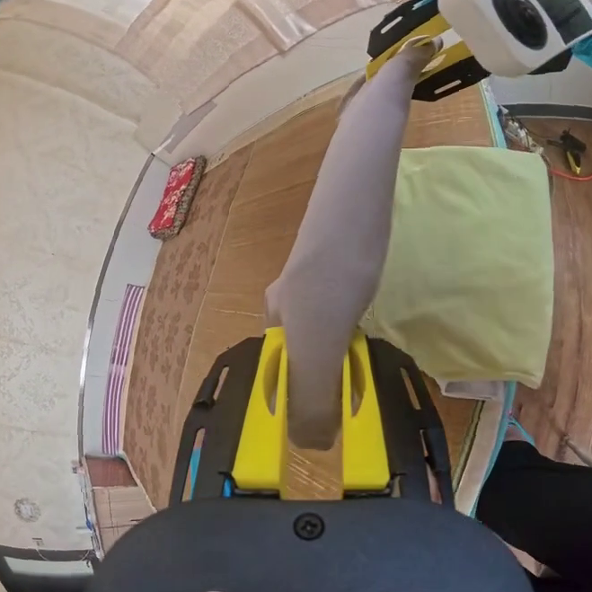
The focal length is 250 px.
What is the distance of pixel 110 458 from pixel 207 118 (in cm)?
252.8

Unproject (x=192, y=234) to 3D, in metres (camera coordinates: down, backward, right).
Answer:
(-0.368, -1.415, -0.601)

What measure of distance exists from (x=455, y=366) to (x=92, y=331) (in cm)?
208.9

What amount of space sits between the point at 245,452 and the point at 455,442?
0.426 metres

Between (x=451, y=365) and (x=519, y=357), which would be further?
(x=451, y=365)

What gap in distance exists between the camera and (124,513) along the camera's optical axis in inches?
44.56

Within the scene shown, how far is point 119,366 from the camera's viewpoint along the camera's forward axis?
161.3 centimetres

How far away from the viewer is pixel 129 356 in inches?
65.51

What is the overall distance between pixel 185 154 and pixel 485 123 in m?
1.932

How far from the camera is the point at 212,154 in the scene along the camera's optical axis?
166.2 centimetres

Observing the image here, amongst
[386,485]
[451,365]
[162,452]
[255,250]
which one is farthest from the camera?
[162,452]

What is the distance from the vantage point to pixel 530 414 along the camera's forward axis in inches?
21.89

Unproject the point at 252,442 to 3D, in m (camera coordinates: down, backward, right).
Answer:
(0.043, -0.067, -0.014)

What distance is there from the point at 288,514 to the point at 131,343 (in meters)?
2.075

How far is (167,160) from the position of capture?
1.817 m

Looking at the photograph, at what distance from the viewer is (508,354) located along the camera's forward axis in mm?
205

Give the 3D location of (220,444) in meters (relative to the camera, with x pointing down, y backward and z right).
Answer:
(0.043, -0.066, -0.024)

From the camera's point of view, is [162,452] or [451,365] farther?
[162,452]

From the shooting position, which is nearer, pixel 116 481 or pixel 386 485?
pixel 386 485

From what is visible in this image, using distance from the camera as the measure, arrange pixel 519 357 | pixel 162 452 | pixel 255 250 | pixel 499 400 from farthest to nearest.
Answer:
pixel 162 452
pixel 255 250
pixel 499 400
pixel 519 357

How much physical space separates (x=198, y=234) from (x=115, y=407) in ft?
4.753

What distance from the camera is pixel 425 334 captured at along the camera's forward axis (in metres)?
0.289

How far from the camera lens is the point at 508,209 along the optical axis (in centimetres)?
25.1
